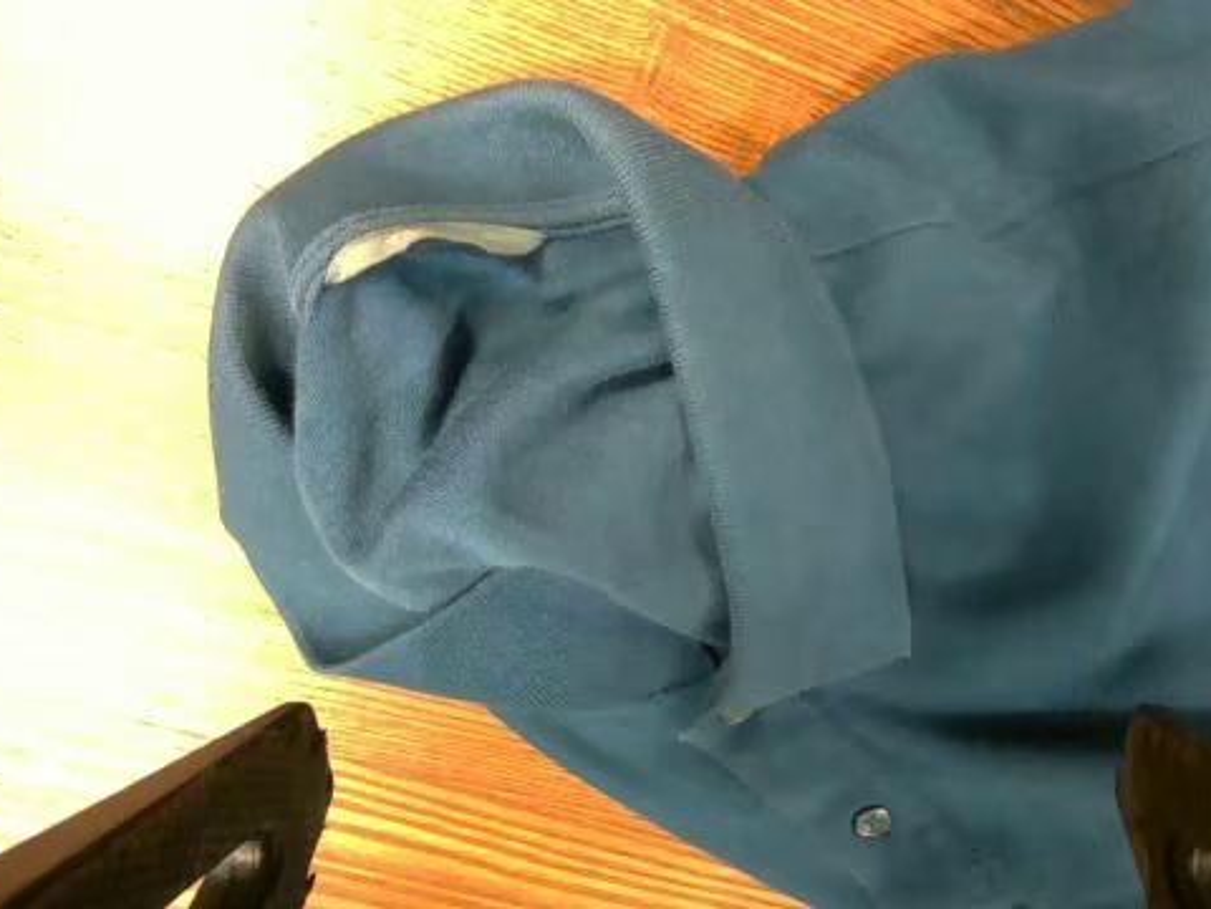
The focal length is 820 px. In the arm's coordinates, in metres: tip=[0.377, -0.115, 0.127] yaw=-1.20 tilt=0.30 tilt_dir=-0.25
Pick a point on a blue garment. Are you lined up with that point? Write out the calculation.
Blue garment: pixel (876, 458)
Where the gripper would land: (648, 496)
Offset right in the image ≈ 0.062 m
Offset up in the image ≈ 0.006 m
Image right, in the arm's axes = (cos(yaw), sin(yaw)) = (cos(-1.20), sin(-1.20)) = (0.362, -0.932)
Image up, in the arm's axes = (-sin(yaw), cos(yaw)) = (0.932, 0.362)
Move = offset right × image right + offset up × image up = 0.062 × (0.362, -0.932) + 0.006 × (0.932, 0.362) = (0.028, -0.056) m
Goal = tip + move = (0.377, -0.115) + (0.028, -0.056) = (0.405, -0.171) m
Distance to move = √(0.028² + (-0.056)²) = 0.063 m
Lined up (within 0.02 m)? 0.063 ≥ 0.02, so no
